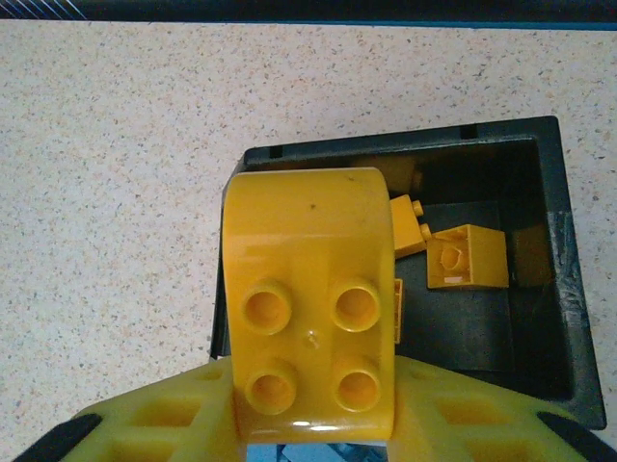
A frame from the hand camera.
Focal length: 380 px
Side offset from my fingertips to the black bin at (387, 152)? Reply in plain English.
33mm right to line up with the black bin at (387, 152).
Looking at this photo, what's the depth of the black bin at (387, 152)? Reply in plain English.
Close to 173mm.
